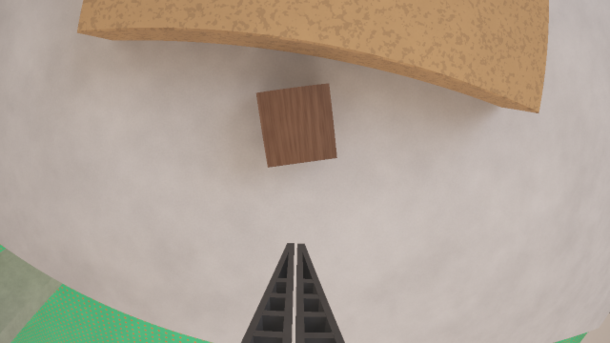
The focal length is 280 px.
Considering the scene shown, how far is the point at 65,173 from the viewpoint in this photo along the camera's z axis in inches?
5.50

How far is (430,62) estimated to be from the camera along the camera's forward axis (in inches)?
4.05

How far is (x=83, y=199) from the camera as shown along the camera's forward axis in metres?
0.145

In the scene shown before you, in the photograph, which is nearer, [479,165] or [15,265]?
[479,165]

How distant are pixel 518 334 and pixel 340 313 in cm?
24.0

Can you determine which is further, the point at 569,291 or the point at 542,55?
the point at 569,291

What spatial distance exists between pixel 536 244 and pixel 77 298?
205.8cm

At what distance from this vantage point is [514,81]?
0.349 feet

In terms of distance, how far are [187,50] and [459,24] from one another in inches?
5.16

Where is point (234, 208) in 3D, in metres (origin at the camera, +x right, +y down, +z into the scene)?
(-0.039, 0.020, 0.153)

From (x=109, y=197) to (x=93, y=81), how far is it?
0.235 feet

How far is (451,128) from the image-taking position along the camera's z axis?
0.147m

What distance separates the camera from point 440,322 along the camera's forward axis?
0.193m

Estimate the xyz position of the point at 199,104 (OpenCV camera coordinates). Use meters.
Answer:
(-0.054, -0.035, 0.136)

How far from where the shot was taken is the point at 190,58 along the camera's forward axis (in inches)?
5.06

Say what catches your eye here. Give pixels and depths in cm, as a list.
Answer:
- block (297, 125): 12.2 cm

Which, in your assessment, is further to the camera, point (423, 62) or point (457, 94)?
point (457, 94)

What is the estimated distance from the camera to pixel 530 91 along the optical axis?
108 mm
